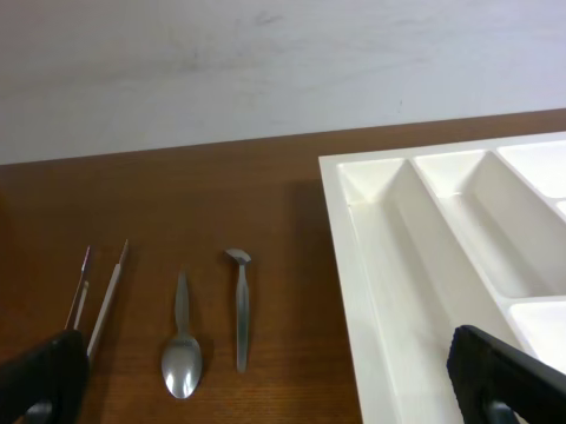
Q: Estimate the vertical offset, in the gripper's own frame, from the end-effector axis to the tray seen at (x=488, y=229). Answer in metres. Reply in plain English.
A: The TCP, moving up or down in the end effector's frame to center on the tray seen at (x=488, y=229), needs to go 0.103 meters down.
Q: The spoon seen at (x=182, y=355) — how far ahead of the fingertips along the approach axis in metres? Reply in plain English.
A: In the pointing direction, the distance still to close between the jaws and the spoon seen at (x=182, y=355) is 0.123 meters.
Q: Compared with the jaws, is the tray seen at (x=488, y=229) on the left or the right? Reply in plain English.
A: To bring the tool in line with the tray seen at (x=488, y=229), nudge it right.
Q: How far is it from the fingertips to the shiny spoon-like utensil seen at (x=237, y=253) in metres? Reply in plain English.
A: The gap between the jaw tips and the shiny spoon-like utensil seen at (x=237, y=253) is about 0.281 meters.
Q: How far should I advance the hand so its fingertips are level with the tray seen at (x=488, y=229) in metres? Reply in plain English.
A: The forward distance from the fingertips along the approach axis to the tray seen at (x=488, y=229) is 0.253 meters.
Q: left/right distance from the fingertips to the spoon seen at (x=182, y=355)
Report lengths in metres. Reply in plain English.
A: Relative to the jaws, the side-to-side position of the spoon seen at (x=182, y=355) is 0.062 meters left.
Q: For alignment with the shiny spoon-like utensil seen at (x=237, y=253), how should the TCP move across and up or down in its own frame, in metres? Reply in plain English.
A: Aligning the claw with the shiny spoon-like utensil seen at (x=237, y=253) in the end effector's frame takes 0.033 meters left and 0.128 meters down.
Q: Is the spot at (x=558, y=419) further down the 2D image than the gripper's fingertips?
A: Yes.
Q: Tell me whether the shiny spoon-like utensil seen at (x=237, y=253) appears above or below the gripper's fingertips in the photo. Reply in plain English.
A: In the photo, the shiny spoon-like utensil seen at (x=237, y=253) is above the gripper's fingertips.
